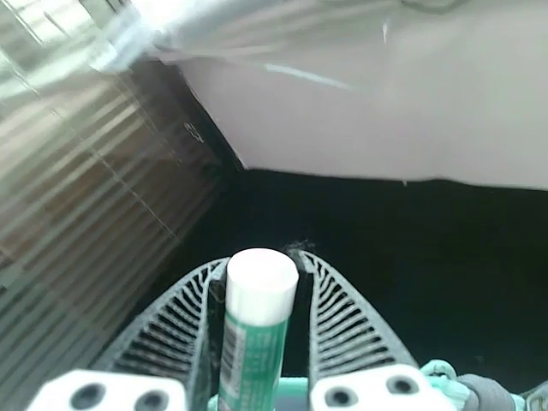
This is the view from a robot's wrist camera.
Checking point [23, 305] against point [499, 85], the farther from the camera turns out to be point [23, 305].
The range from the camera to point [86, 36] is 55.9 cm.
Looking through the camera, point [415, 211] is about 47.7 cm away.
The range from the camera to point [34, 319] is 53.7 cm.
From point [219, 87] to point [499, 85] it is 37.1 cm.
In this image, the depth of point [66, 33] is roughly 54.0 cm.
Point [219, 87] has a depth from the camera of 57.3 cm.
The distance from point [415, 211] to point [23, 305] is 53.5 cm.
